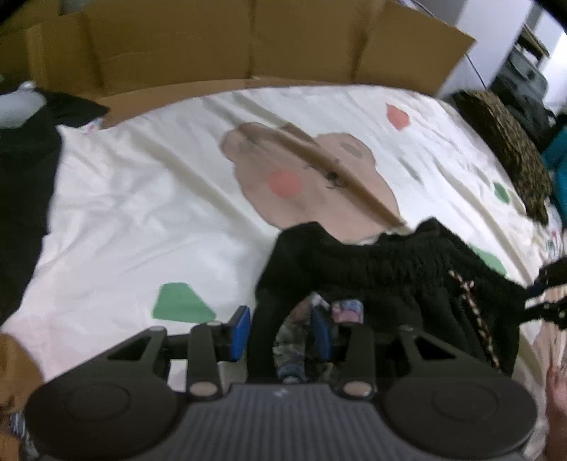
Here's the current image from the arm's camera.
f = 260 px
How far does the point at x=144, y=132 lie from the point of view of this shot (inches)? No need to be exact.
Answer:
approx. 12 in
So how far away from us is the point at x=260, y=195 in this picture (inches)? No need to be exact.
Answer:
approx. 11 in
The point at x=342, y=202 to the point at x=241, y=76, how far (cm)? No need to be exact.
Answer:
approx. 34 cm
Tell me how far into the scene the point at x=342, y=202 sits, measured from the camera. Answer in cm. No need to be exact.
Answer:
approx. 29 cm
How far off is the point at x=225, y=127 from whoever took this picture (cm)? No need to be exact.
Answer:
approx. 33 cm
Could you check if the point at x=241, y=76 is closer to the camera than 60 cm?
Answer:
yes
